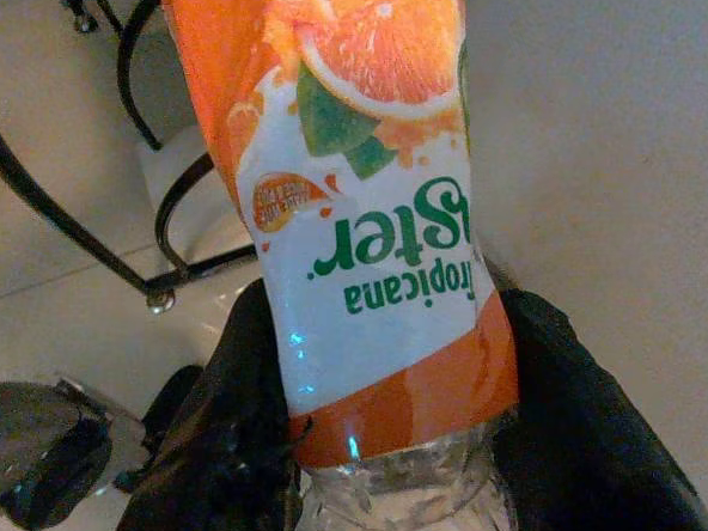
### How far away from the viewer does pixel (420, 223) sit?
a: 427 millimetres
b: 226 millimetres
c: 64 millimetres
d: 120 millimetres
c

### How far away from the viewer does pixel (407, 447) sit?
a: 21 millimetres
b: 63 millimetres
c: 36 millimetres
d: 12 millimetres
b

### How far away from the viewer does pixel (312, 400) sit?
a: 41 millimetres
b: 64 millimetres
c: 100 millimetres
b

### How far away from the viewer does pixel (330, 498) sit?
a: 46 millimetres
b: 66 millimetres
b

